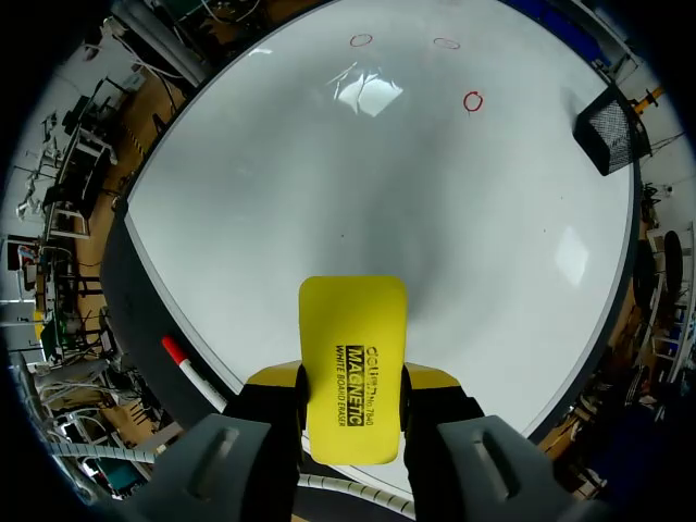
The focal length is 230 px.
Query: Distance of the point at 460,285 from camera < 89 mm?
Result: no
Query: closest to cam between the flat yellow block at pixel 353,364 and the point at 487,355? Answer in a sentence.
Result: Comparing the flat yellow block at pixel 353,364 with the point at 487,355, the nearer to the camera is the flat yellow block at pixel 353,364.
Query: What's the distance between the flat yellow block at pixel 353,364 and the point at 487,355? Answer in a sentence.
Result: The actual distance between the flat yellow block at pixel 353,364 and the point at 487,355 is close to 126 mm.
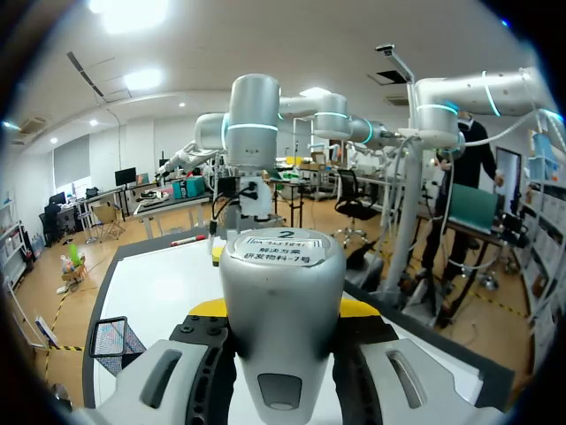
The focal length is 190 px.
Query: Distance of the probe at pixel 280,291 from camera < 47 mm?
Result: no
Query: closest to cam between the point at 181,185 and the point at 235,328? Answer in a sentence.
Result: Comparing the point at 181,185 with the point at 235,328, the nearer to the camera is the point at 235,328.
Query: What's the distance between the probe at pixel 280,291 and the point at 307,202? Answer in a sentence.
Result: The actual distance between the probe at pixel 280,291 and the point at 307,202 is close to 4265 mm.
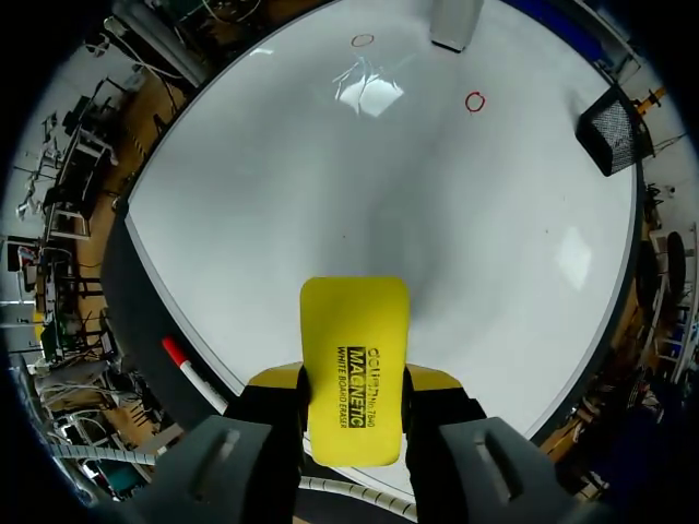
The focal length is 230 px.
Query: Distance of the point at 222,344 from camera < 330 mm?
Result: yes
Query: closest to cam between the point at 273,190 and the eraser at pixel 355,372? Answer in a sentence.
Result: Comparing the point at 273,190 with the eraser at pixel 355,372, the nearer to the camera is the eraser at pixel 355,372.
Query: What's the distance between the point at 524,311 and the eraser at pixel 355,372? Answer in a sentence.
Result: The actual distance between the point at 524,311 and the eraser at pixel 355,372 is close to 150 mm.
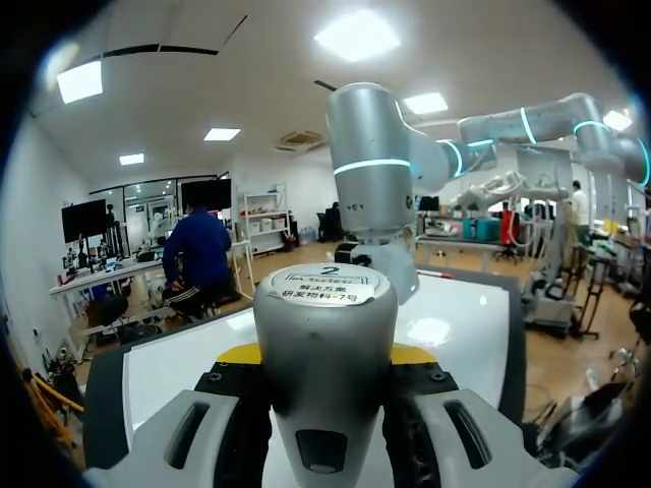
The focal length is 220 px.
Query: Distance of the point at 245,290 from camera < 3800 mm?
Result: yes
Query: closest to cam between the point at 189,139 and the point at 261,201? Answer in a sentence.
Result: Comparing the point at 189,139 with the point at 261,201, the nearer to the camera is the point at 189,139.
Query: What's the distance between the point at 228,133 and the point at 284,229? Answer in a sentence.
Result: The actual distance between the point at 228,133 and the point at 284,229 is close to 2749 mm.
